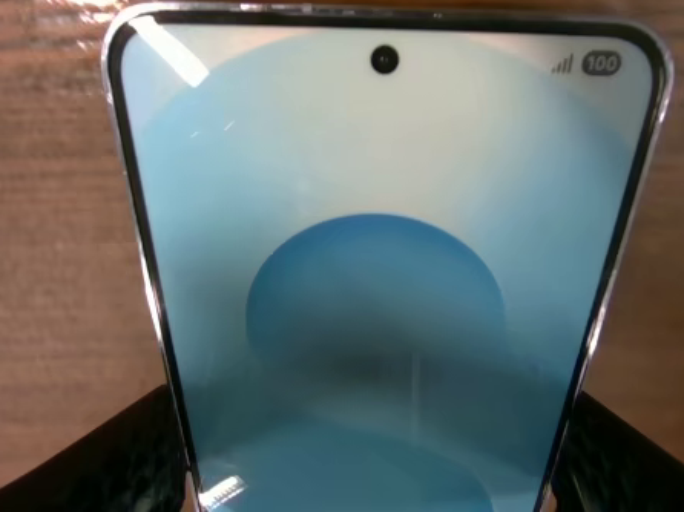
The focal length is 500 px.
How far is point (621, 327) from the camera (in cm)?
10.6
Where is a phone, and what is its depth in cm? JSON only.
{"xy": [387, 157], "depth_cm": 7.0}
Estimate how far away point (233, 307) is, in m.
0.080
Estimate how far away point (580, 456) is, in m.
0.081
